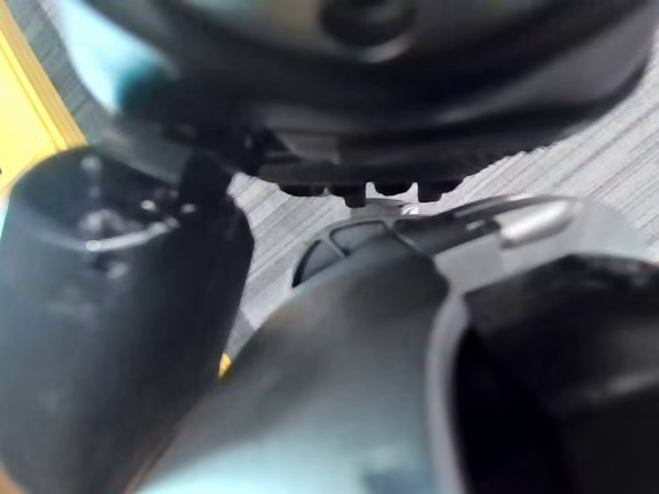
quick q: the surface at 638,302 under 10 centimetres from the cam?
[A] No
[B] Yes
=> [B]
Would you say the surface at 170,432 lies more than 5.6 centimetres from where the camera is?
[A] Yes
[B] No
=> [A]
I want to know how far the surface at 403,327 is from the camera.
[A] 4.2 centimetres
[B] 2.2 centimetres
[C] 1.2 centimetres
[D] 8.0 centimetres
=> [D]
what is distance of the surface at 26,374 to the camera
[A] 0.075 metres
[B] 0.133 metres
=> [A]
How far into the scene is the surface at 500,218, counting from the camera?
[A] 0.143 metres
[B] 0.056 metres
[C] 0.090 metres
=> [A]
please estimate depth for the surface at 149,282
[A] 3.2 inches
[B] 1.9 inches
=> [A]
